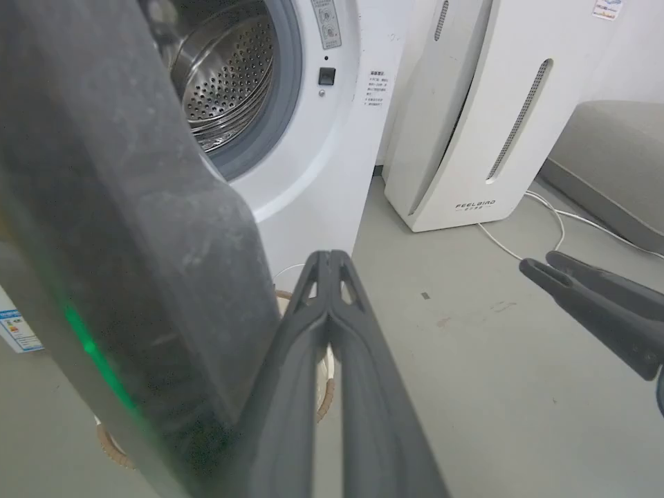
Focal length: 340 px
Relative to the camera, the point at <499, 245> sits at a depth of 104.3 cm.
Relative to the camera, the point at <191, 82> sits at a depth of 72.3 cm.
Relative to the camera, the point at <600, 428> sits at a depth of 64.7 cm.
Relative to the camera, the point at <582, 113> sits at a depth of 120.1 cm.
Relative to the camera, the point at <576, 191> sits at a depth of 127.0 cm.
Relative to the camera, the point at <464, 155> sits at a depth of 84.0 cm.
